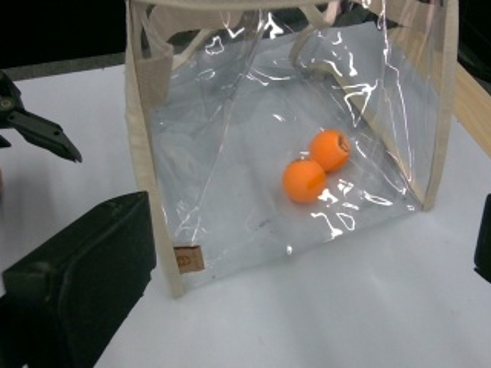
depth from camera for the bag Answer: 401 mm
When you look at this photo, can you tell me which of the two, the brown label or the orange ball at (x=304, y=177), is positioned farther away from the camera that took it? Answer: the orange ball
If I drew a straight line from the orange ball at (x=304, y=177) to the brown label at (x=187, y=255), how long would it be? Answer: 124 mm
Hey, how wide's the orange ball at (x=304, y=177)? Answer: 40 mm
